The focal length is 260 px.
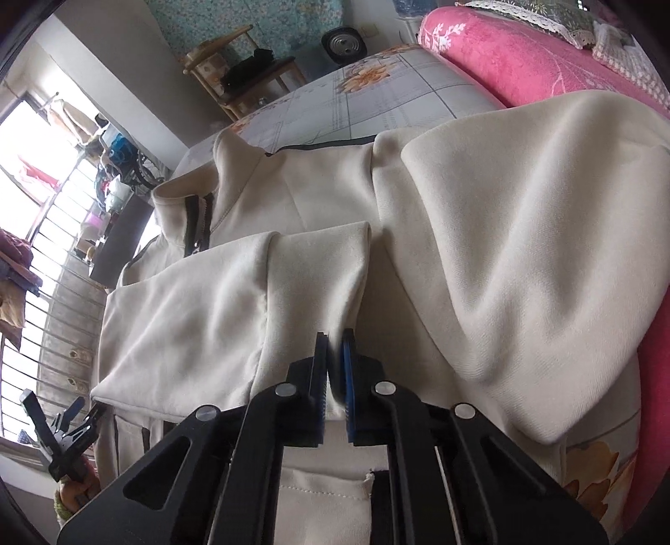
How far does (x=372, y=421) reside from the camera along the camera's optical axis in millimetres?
67

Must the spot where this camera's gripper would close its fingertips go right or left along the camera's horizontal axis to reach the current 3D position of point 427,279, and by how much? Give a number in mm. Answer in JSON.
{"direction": "right", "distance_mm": 48}

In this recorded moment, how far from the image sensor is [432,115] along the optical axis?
18.7cm

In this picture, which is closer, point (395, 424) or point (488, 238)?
point (395, 424)

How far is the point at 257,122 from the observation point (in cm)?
38.1

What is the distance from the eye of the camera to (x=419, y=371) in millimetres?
115

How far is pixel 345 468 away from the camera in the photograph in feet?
0.34

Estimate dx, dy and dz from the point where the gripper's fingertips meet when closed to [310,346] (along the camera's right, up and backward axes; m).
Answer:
(-0.013, 0.001, -0.002)

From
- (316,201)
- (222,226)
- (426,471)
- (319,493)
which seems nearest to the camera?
(426,471)

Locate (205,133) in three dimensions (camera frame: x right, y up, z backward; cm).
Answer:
(-86.8, 98.2, -141.1)

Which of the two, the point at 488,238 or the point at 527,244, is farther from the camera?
the point at 488,238

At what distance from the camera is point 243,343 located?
16.2 centimetres

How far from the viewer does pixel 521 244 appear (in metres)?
0.08

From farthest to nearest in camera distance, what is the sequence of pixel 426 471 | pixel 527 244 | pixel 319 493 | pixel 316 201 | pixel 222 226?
pixel 222 226
pixel 316 201
pixel 319 493
pixel 527 244
pixel 426 471

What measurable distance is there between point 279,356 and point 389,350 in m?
0.06

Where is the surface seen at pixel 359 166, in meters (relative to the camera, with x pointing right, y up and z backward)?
(0.021, 0.086, -0.186)

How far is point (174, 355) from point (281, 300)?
0.13 m

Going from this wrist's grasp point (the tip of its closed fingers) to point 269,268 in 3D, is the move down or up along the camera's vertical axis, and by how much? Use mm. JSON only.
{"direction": "up", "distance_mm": 42}

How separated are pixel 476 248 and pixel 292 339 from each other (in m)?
0.10

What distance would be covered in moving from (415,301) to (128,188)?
68.93 inches

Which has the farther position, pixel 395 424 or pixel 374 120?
pixel 374 120

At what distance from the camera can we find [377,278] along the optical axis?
143mm

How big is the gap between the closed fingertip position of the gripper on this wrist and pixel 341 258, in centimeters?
4.9

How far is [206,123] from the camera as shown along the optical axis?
55.14 inches

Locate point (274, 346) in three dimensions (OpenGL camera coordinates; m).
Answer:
(-0.031, -0.038, -0.135)

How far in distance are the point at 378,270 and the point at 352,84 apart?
0.32 meters

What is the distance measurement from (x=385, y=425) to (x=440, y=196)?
12.1cm
